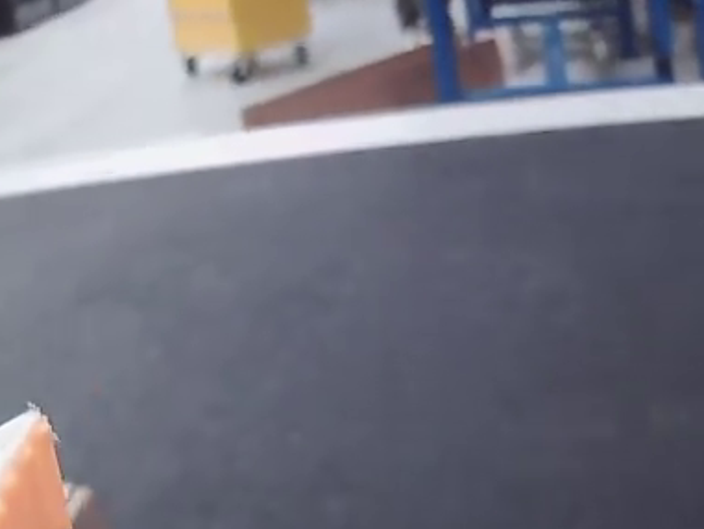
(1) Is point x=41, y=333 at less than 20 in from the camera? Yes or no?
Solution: no
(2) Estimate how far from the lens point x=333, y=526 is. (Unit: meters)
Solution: 0.454 m
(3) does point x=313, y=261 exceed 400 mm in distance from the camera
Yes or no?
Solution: yes
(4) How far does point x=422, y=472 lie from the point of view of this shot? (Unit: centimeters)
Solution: 48.1 cm
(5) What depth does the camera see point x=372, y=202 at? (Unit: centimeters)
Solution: 84.6 cm
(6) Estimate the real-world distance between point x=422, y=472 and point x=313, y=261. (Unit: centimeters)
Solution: 29.2 cm
